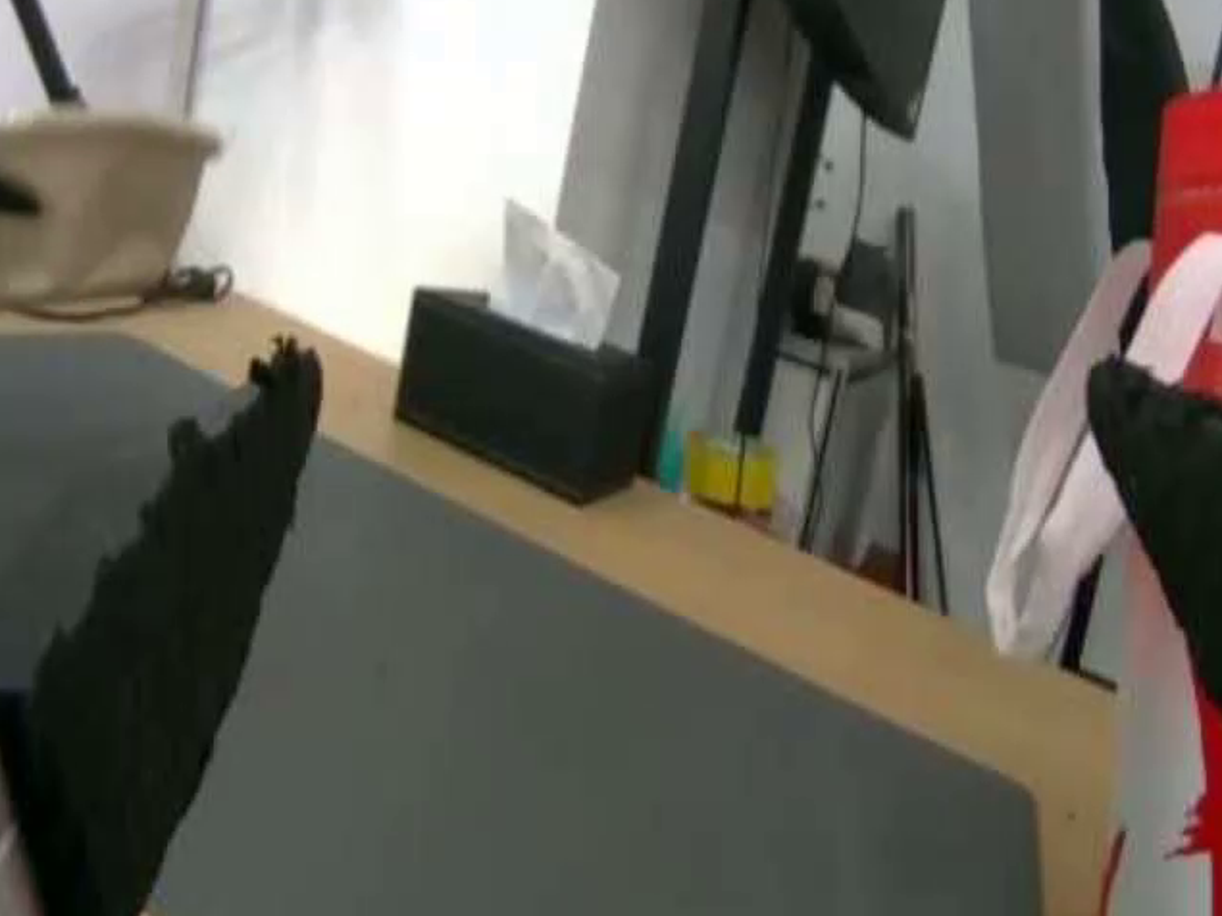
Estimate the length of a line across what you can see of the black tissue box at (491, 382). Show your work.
Physical size: about 22.8 cm
Edges: (405, 348), (642, 443)
Size in pixels = sqrt((642 - 405)^2 + (443 - 348)^2) = 255 px
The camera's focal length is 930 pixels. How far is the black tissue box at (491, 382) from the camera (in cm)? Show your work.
Distance = focal length * physical size / size in pixels = 930 * 22.8 / 255 = 83.2 cm
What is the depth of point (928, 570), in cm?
297.6
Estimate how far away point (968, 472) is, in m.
2.940
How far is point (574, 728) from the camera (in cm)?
47.1
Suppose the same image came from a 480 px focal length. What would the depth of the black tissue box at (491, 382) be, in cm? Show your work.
Distance = focal length * physical size / size in pixels = 480 * 22.8 / 255 = 42.9 cm
